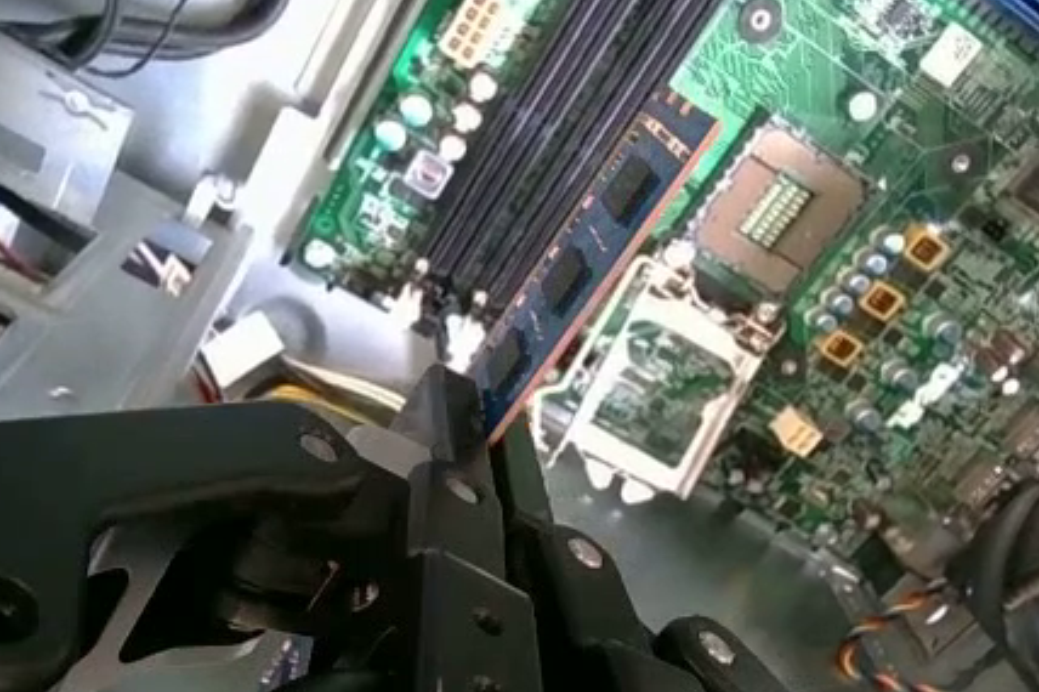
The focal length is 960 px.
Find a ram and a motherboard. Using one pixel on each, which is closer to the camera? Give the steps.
Ram: pixel (593, 239), depth ≈ 13.3 cm
Motherboard: pixel (819, 25), depth ≈ 25.9 cm
Comparison: 13.3 < 25.9
Answer: ram
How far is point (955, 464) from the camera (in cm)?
33.0
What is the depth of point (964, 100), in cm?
26.9
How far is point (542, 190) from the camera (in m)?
0.277
